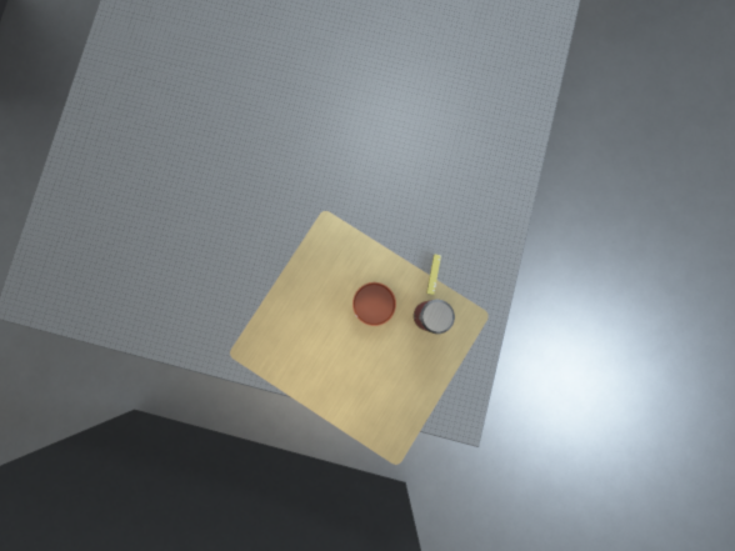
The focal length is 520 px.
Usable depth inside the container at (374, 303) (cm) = 4cm
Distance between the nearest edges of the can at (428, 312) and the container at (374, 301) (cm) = 3cm
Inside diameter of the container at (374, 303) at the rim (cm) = 7cm
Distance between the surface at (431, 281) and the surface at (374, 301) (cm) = 11cm
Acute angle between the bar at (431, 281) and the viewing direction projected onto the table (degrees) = 11°
